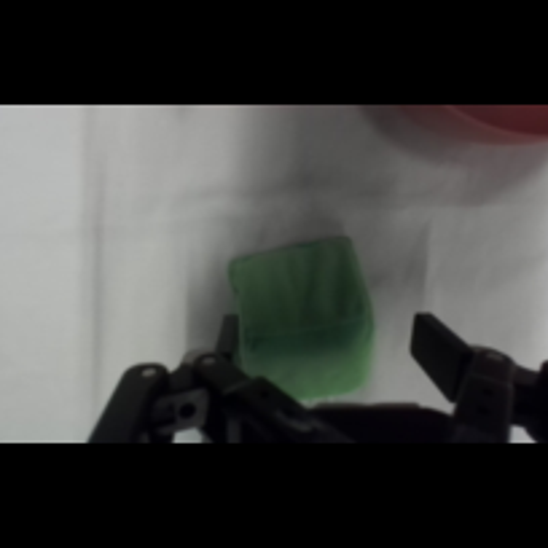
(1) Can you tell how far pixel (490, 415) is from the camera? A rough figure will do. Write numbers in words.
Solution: Eight centimetres
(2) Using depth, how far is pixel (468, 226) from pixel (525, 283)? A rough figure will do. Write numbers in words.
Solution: Five centimetres
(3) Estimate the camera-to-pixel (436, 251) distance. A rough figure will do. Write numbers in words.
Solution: Twenty-two centimetres
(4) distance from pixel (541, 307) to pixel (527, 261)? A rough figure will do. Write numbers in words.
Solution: Three centimetres
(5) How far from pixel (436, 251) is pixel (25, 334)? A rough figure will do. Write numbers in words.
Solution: Twenty-eight centimetres
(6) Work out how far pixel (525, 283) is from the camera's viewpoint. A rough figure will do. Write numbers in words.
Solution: Twenty-two centimetres
